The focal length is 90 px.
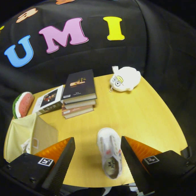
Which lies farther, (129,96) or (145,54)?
(145,54)

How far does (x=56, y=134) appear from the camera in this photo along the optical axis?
370 mm

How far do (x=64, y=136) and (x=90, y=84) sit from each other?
316 mm

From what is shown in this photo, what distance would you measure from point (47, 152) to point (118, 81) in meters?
0.48

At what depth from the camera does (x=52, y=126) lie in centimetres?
43.5

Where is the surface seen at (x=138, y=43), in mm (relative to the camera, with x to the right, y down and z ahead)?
(367, -587, 648)

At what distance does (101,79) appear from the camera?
2.307ft

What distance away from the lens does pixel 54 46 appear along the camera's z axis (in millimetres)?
551

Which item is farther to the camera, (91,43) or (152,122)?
(91,43)

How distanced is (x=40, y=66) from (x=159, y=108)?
0.91 m

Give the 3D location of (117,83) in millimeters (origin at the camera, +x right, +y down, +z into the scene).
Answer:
(109, -93, 497)

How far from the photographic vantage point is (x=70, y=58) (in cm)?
66.3

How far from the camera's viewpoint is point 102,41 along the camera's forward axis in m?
0.60

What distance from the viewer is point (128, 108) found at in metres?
0.43

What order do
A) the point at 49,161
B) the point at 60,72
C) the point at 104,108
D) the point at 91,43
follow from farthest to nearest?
1. the point at 60,72
2. the point at 91,43
3. the point at 104,108
4. the point at 49,161

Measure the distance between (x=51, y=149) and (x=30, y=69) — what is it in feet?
2.76

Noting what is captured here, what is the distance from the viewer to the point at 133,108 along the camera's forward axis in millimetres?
426
